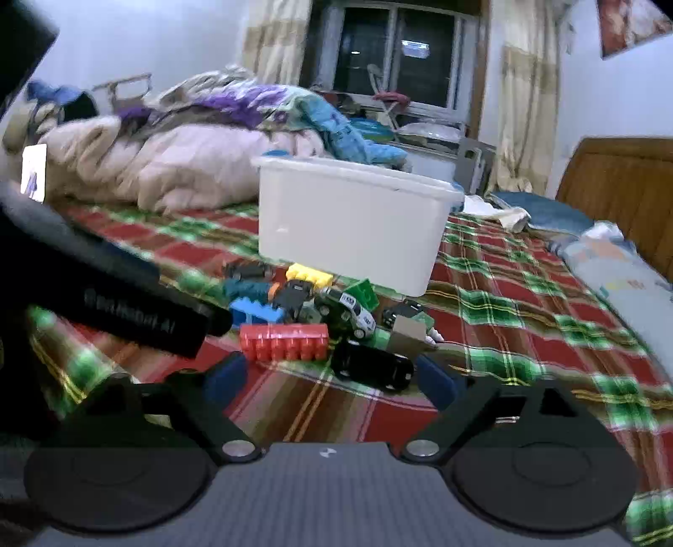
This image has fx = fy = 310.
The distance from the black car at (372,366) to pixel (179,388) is 0.17 m.
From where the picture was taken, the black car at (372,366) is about 0.23 m away.
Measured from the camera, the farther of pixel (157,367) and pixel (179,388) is pixel (157,367).
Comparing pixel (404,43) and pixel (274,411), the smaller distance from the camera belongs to pixel (274,411).
